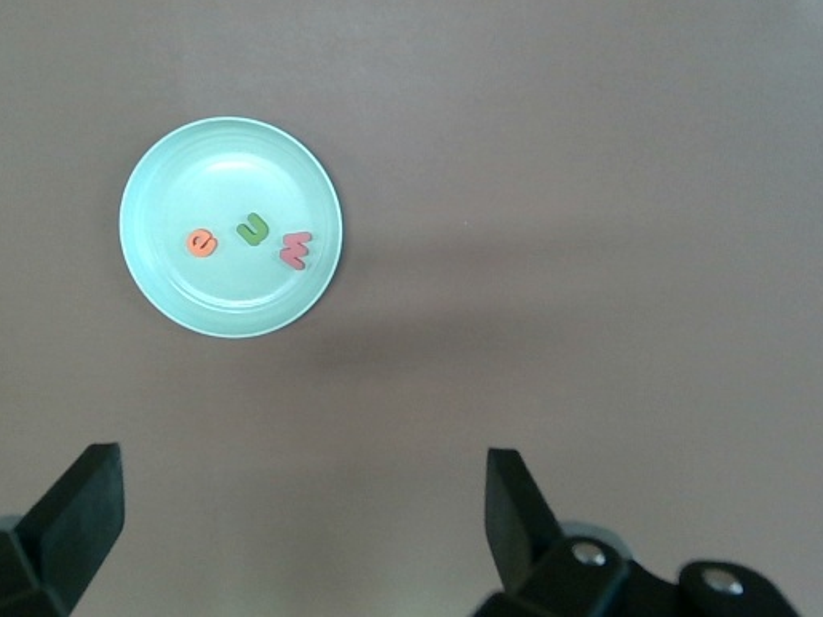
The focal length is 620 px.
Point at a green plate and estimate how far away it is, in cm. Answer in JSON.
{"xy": [218, 162], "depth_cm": 56.1}
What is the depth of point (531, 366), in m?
0.587
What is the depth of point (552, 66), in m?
0.546
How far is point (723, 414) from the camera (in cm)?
58.8
